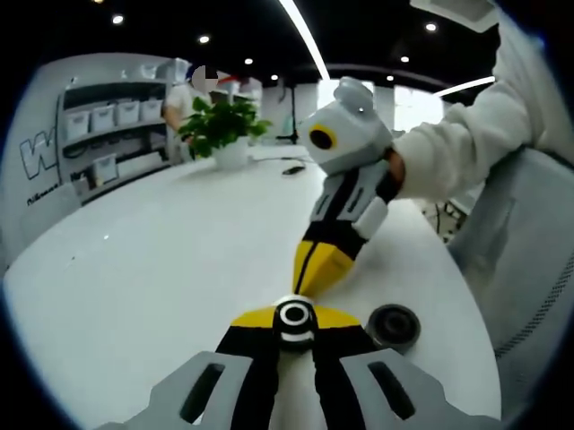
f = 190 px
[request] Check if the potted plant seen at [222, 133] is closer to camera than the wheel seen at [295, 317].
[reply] no
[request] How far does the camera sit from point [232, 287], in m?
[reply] 0.167
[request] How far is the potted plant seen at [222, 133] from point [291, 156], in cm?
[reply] 45.5
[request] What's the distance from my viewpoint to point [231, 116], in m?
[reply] 0.582
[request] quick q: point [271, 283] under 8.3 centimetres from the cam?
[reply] no
